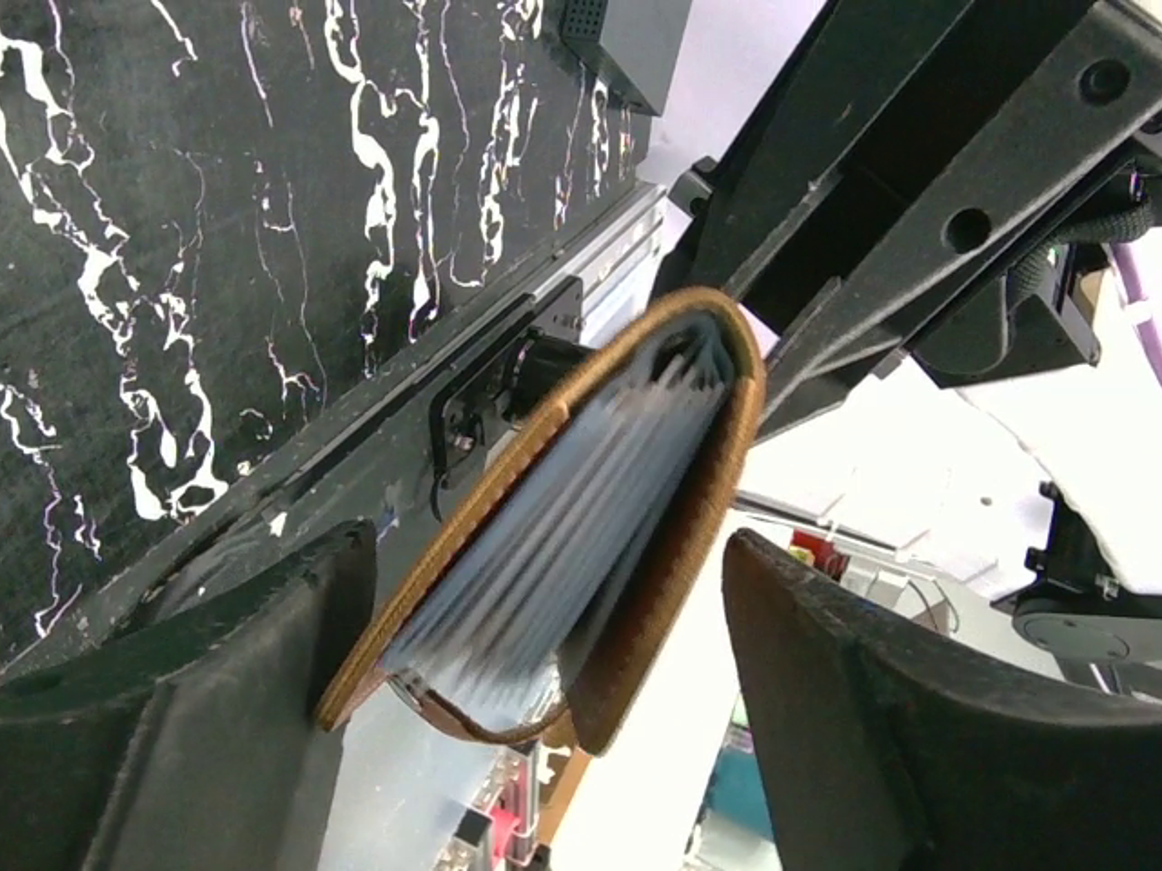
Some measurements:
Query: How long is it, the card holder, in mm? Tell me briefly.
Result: I'd say 80 millimeters.
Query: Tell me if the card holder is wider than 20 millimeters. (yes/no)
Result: yes
